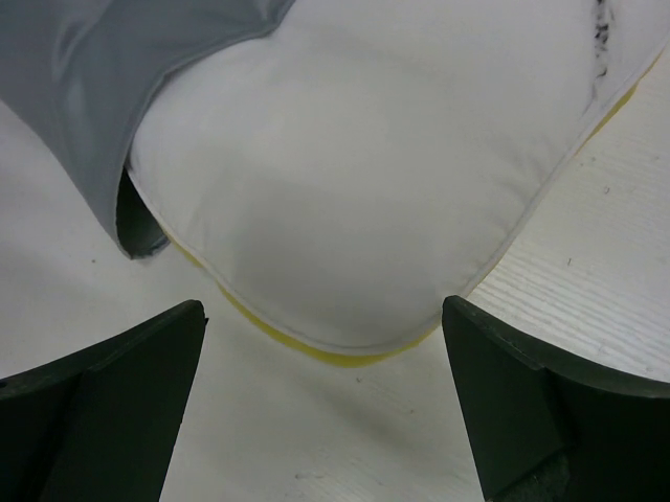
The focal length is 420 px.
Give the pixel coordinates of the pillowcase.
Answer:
(94,73)

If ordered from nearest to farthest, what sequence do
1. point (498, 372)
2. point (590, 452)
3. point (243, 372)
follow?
1. point (590, 452)
2. point (498, 372)
3. point (243, 372)

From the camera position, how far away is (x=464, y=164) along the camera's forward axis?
0.179 m

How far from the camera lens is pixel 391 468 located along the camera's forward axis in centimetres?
21.4

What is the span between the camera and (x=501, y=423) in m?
0.097

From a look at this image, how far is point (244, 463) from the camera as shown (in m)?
0.231

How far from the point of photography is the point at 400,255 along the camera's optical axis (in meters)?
0.175

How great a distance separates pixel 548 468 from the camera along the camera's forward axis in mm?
76

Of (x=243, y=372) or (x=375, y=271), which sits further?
(x=243, y=372)

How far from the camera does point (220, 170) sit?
0.190 m

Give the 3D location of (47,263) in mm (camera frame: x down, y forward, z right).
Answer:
(6, 287, -203)

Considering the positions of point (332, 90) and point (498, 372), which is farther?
point (332, 90)

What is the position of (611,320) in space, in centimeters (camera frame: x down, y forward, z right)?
(3.4, 20.6, 13.8)

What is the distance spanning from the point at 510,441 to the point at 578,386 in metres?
0.031

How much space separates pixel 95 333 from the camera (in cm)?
26.8

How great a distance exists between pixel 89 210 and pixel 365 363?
0.219 m

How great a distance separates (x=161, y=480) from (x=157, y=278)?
174mm

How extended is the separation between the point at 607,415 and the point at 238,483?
0.222m
